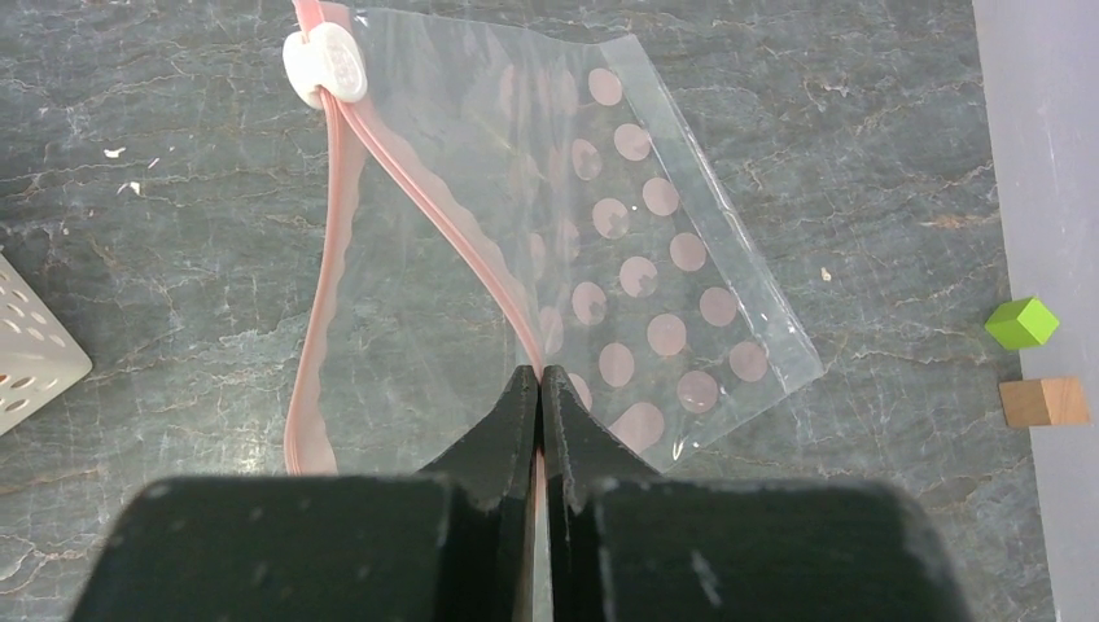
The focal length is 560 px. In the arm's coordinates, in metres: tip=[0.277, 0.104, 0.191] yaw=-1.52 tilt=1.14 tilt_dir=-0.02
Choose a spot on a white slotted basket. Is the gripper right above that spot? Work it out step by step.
White slotted basket: at (43, 359)
Spot straight below the gripper: (497, 418)
Gap right in the picture ≈ -0.210 m
Gap up in the picture ≈ 0.021 m
Picture right, in the arm's axes = (cos(yaw), sin(yaw)) = (cos(-1.52), sin(-1.52)) = (0.051, -0.999)
Picture up, in the arm's axes = (-sin(yaw), cos(yaw)) = (0.999, 0.051)
Move = gap right × picture right + gap up × picture up = -0.210 × (0.051, -0.999) + 0.021 × (0.999, 0.051) = (0.010, 0.211) m
Goal = tip + move = (0.277, 0.104) + (0.010, 0.211) = (0.287, 0.315) m
Distance to move = √(0.010² + 0.211²) = 0.211 m
Lined up (within 0.02 m)? 0.211 ≥ 0.02, so no
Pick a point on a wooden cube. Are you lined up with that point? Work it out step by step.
Wooden cube: at (1043, 402)
Spot straight below the gripper: (497, 418)
Gap right in the picture ≈ 0.347 m
Gap up in the picture ≈ 0.011 m
Picture right, in the arm's axes = (cos(yaw), sin(yaw)) = (cos(-1.52), sin(-1.52)) = (0.051, -0.999)
Picture up, in the arm's axes = (-sin(yaw), cos(yaw)) = (0.999, 0.051)
Move = gap right × picture right + gap up × picture up = 0.347 × (0.051, -0.999) + 0.011 × (0.999, 0.051) = (0.029, -0.346) m
Goal = tip + move = (0.277, 0.104) + (0.029, -0.346) = (0.306, -0.242) m
Distance to move = √(0.029² + (-0.346)²) = 0.347 m
Lined up (within 0.02 m)? 0.347 ≥ 0.02, so no
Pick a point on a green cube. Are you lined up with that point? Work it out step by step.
Green cube: at (1020, 324)
Spot straight below the gripper: (497, 418)
Gap right in the picture ≈ 0.345 m
Gap up in the picture ≈ 0.063 m
Picture right, in the arm's axes = (cos(yaw), sin(yaw)) = (cos(-1.52), sin(-1.52)) = (0.051, -0.999)
Picture up, in the arm's axes = (-sin(yaw), cos(yaw)) = (0.999, 0.051)
Move = gap right × picture right + gap up × picture up = 0.345 × (0.051, -0.999) + 0.063 × (0.999, 0.051) = (0.081, -0.341) m
Goal = tip + move = (0.277, 0.104) + (0.081, -0.341) = (0.358, -0.237) m
Distance to move = √(0.081² + (-0.341)²) = 0.350 m
Lined up (within 0.02 m)? 0.350 ≥ 0.02, so no
